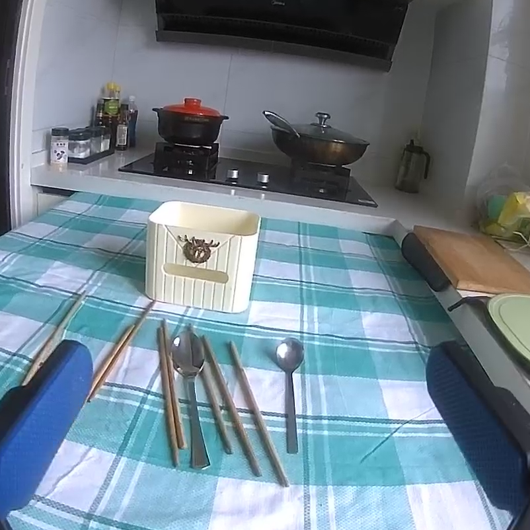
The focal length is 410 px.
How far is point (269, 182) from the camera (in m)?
1.21
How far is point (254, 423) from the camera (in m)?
0.39
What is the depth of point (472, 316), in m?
0.55
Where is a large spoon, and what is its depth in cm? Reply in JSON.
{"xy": [189, 357], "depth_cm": 46.1}
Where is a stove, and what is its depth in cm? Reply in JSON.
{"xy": [174, 162], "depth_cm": 125.3}
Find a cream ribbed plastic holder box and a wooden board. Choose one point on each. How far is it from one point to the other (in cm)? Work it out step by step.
Cream ribbed plastic holder box: at (199, 249), depth ≈ 56.7 cm
Wooden board: at (475, 264), depth ≈ 70.0 cm
Offset in the image plane ≈ 50.2 cm
Depth offset = 70.0 - 56.7 = 13.3 cm
Distance = √(offset in the image plane² + depth offset²) = √(50.2² + 13.3²) = 51.9 cm
